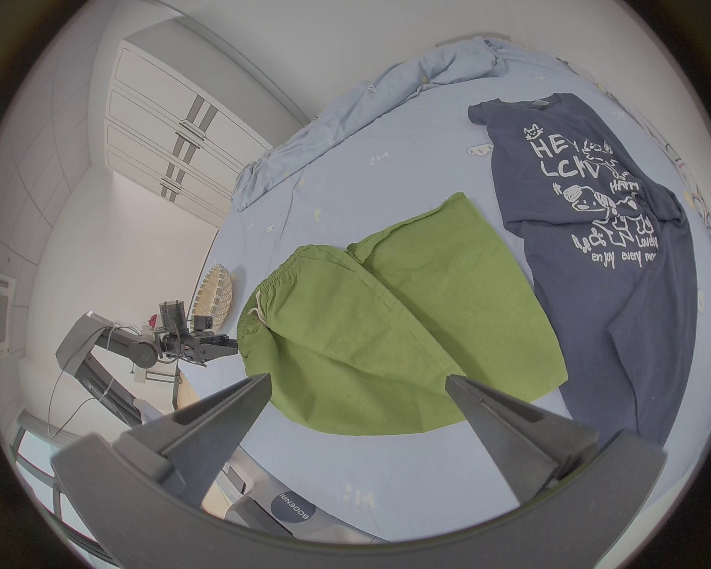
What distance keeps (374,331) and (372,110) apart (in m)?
0.656

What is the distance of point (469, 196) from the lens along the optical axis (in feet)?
0.805

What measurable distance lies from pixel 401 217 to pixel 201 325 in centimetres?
45.6

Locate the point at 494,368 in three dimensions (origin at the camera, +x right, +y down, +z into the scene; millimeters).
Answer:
(136, 81, 152)

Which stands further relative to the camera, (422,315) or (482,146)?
(482,146)

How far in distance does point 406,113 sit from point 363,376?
2.107 ft

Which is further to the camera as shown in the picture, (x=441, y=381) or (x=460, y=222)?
(x=460, y=222)

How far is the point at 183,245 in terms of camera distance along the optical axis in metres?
2.884

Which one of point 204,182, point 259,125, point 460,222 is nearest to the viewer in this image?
point 460,222

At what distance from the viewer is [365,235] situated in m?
0.334

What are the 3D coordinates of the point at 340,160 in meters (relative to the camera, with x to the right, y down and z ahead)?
(-0.041, -0.360, 0.499)

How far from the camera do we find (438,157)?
30.4 centimetres

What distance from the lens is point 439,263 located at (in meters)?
0.229

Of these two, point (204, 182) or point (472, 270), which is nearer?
point (472, 270)

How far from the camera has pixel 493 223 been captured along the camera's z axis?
213 mm

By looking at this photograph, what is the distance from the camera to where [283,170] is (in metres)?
0.706

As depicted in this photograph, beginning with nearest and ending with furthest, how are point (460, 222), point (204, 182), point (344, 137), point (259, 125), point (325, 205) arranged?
point (460, 222) → point (325, 205) → point (344, 137) → point (259, 125) → point (204, 182)

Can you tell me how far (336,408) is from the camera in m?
0.223

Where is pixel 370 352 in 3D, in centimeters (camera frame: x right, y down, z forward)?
(2.1, 8.6, 23.4)

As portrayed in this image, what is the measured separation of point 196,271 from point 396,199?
434.7 centimetres

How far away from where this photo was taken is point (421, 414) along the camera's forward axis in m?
0.181

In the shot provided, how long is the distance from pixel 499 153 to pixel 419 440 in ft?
1.371

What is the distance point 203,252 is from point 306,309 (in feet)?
14.095
